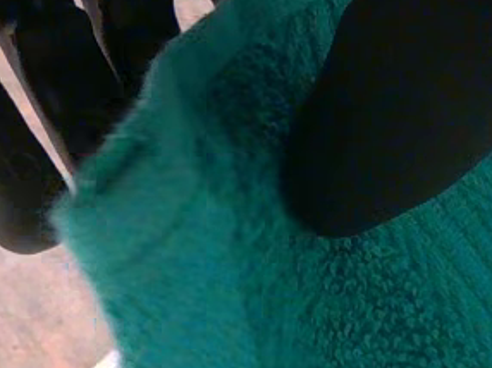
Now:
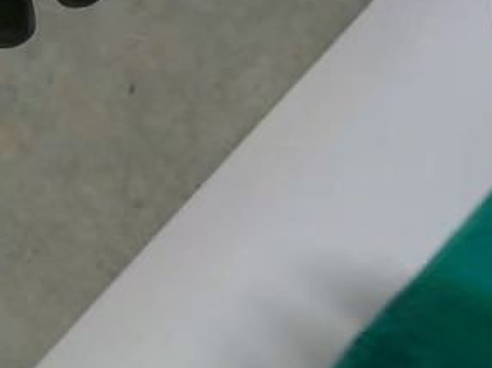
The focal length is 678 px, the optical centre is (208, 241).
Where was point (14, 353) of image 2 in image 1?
[87, 343]
